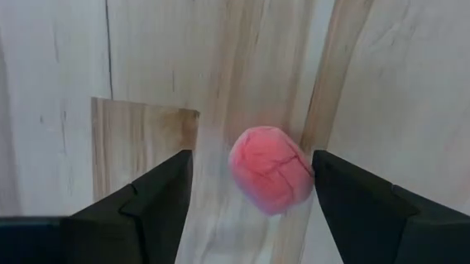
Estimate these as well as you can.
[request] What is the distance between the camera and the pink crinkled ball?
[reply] approx. 3.7 in
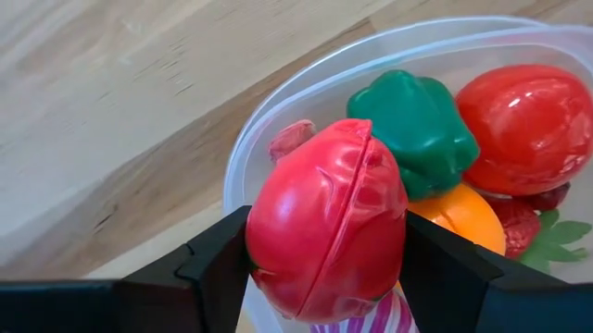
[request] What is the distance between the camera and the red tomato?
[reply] approx. 4.2 in
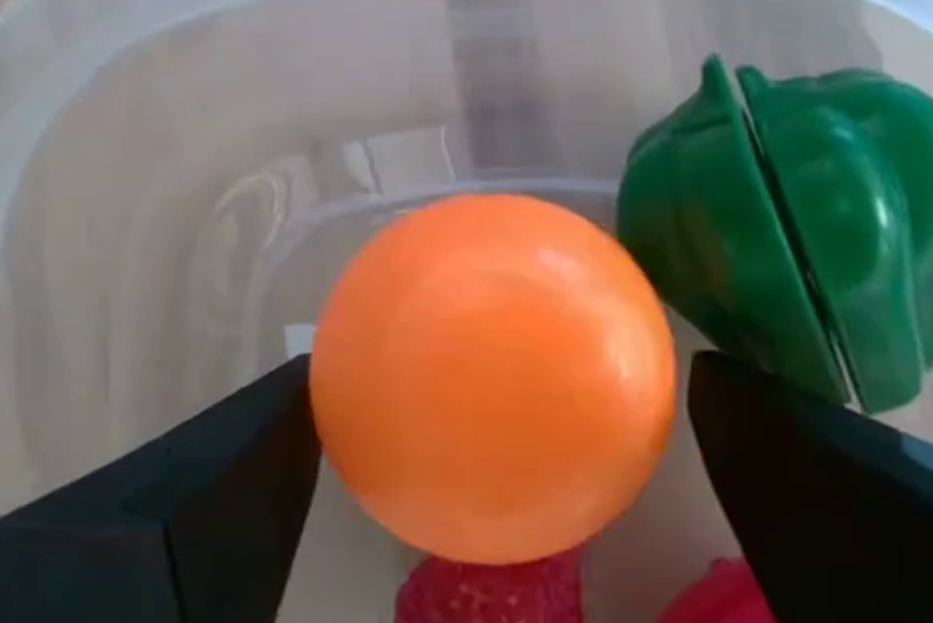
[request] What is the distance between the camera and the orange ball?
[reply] approx. 3.2 in
